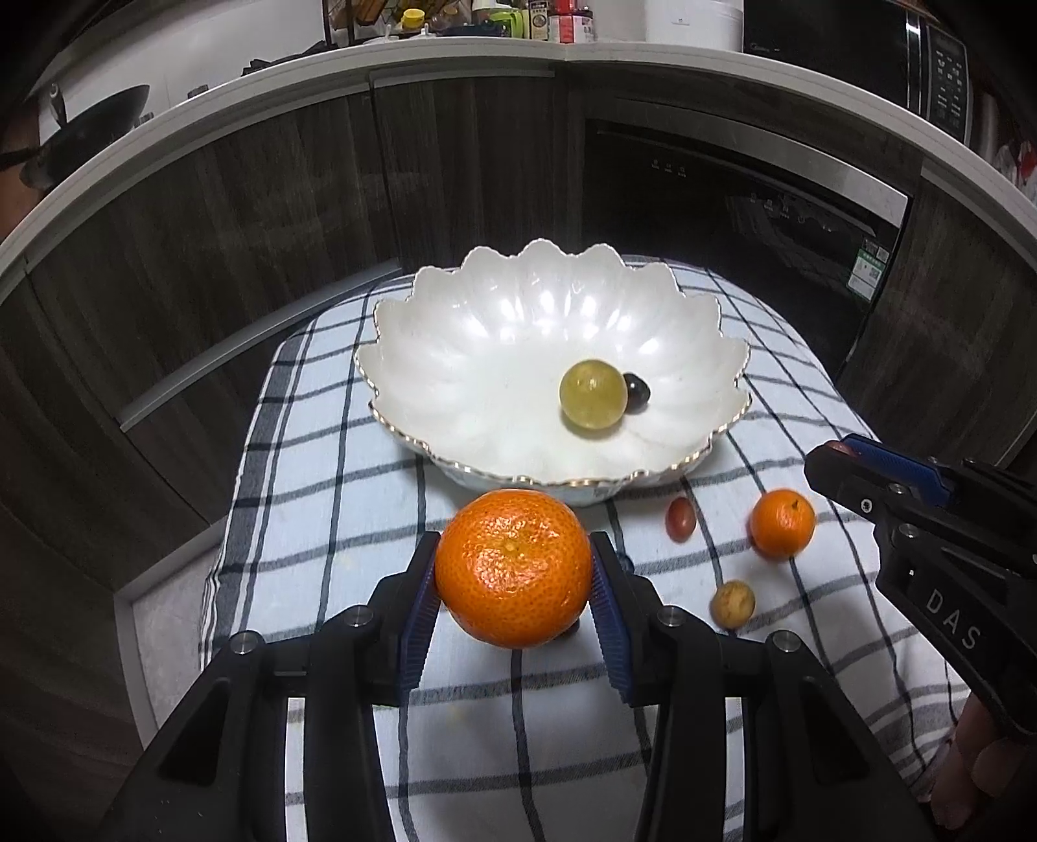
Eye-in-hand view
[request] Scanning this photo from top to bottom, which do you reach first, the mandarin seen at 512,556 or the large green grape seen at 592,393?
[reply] the large green grape
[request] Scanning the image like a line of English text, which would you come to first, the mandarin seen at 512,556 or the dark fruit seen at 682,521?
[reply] the mandarin
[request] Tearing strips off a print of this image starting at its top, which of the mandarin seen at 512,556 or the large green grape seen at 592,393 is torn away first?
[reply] the large green grape
